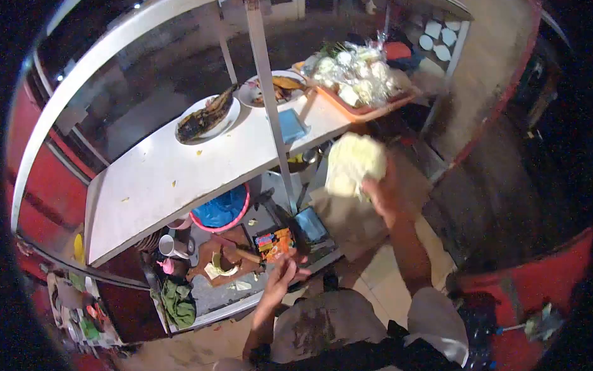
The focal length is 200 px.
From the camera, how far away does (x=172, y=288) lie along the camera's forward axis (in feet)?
1.740

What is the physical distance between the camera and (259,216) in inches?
28.15

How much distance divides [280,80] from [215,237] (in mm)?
586

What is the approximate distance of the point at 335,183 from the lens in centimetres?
29.2

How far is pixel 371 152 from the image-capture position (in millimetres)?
310

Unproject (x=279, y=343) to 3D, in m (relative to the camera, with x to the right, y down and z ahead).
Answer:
(-0.038, 0.329, 0.305)

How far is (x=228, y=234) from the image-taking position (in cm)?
67.9

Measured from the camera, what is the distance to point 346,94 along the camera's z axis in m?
0.433

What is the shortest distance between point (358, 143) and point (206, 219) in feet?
1.757

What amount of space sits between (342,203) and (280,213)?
231 millimetres

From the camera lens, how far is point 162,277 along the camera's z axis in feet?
1.761

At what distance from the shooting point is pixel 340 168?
296 mm

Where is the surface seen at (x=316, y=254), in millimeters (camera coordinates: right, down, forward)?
(66, 230, 615)

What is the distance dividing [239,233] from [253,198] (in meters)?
0.154

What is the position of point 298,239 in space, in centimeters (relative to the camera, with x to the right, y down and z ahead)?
(0.8, 18.4, 64.2)

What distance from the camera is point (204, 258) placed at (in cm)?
62.5
